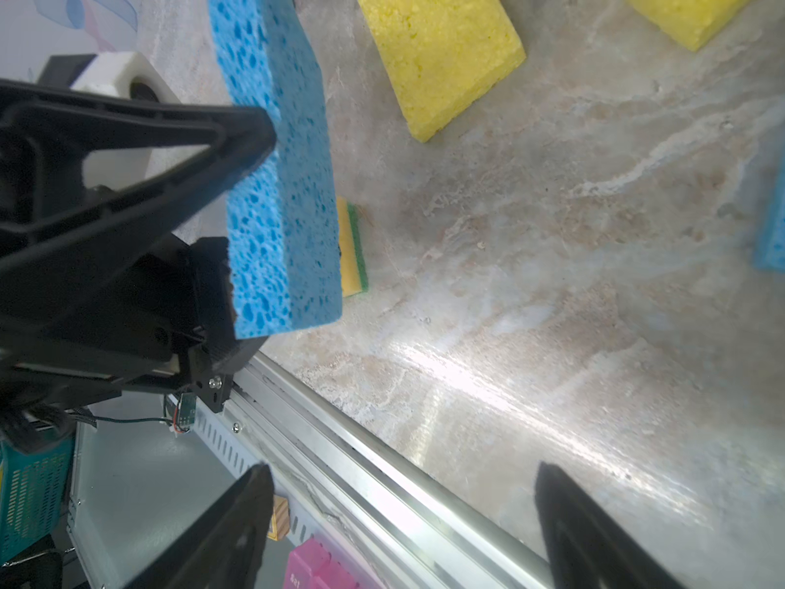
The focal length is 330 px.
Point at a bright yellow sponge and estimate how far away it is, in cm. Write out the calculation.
Position in the image: (450, 47)
Edge pixels: (387, 72), (510, 23)
Span in the image = √((510 − 387)² + (72 − 23)²) = 132 px
Actual span ≈ 8.2 cm
Distance from the camera = focal length × actual span ÷ span in the image = 330 × 8.2 ÷ 132 = 20.5 cm
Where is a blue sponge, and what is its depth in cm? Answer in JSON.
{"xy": [283, 203], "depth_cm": 10.0}
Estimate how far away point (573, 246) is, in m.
0.184
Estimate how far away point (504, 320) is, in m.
0.205
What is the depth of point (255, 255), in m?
0.097
